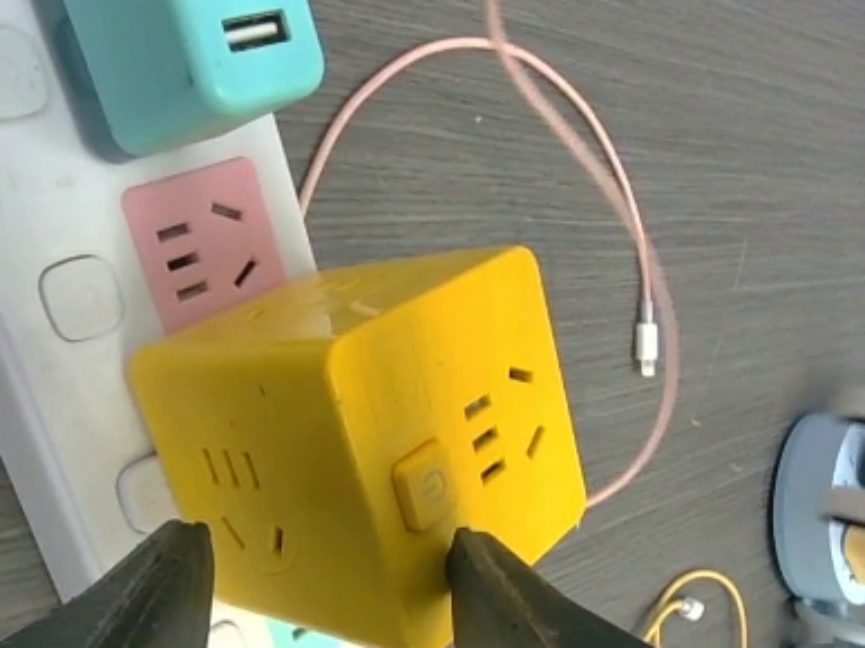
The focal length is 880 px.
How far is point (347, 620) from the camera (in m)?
0.154
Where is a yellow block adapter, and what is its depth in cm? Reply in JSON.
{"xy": [367, 412], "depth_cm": 13.7}
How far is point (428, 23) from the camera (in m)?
0.265
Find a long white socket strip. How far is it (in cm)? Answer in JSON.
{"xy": [10, 211], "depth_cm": 15.7}
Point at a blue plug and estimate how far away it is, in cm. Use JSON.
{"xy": [173, 5], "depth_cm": 12.8}
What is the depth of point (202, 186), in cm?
18.3
